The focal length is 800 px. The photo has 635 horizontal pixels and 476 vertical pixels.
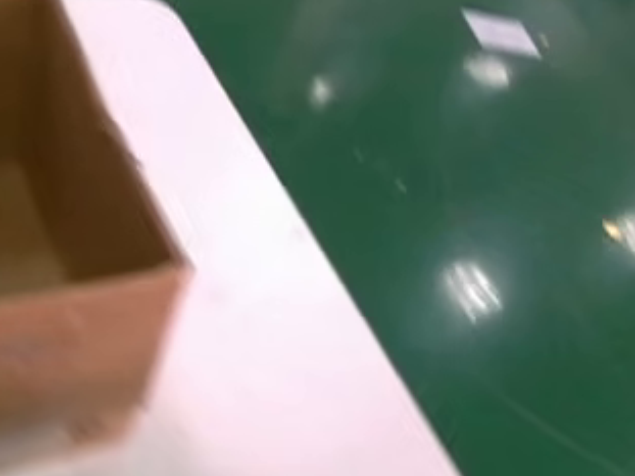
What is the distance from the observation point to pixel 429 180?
6.490 feet

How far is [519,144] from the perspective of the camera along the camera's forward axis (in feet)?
7.359

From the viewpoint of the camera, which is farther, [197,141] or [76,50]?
[197,141]

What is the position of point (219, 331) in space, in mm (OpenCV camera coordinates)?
(-69, 66, 568)

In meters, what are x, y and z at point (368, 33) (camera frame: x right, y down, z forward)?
(0.152, -0.607, 2.363)

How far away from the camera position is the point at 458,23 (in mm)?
2615

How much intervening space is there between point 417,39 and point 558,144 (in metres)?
0.531

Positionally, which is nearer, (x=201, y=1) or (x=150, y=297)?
(x=150, y=297)

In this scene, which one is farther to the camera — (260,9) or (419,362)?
(260,9)

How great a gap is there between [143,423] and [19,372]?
0.147m

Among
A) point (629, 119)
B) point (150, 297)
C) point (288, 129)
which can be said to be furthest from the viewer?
point (629, 119)

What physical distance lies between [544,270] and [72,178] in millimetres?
1578

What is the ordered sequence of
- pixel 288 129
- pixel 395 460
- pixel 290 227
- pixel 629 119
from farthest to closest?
pixel 629 119, pixel 288 129, pixel 290 227, pixel 395 460

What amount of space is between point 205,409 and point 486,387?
115.9cm

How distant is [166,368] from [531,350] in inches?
51.34

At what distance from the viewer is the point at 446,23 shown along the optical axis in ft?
8.457

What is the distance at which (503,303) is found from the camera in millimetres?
1771

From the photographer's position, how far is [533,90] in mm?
2489

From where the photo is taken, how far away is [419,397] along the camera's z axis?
4.956 ft

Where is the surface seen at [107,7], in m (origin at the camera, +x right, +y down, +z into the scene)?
(-0.201, -0.221, 0.764)

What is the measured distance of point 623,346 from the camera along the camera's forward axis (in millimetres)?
1822

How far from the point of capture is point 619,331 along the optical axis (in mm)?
1853

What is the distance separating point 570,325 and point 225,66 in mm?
1039
